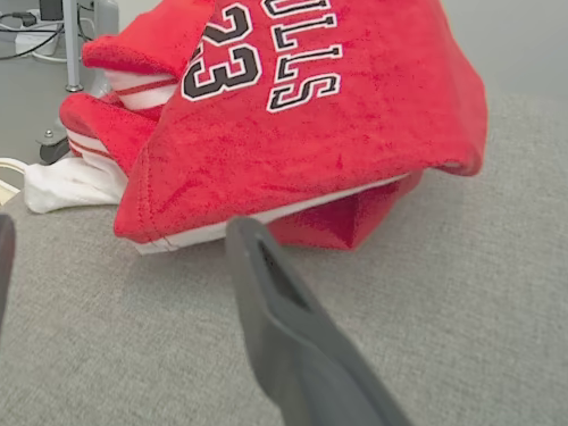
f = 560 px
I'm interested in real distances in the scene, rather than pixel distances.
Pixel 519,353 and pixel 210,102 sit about 157 millimetres from each other.
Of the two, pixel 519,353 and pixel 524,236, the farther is pixel 524,236.
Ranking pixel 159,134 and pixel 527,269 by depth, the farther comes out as pixel 527,269.
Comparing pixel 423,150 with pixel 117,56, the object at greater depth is pixel 117,56.
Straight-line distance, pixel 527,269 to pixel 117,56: 220 millimetres.
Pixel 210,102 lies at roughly 219 millimetres from the camera.
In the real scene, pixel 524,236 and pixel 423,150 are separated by 127 millimetres, point to point.
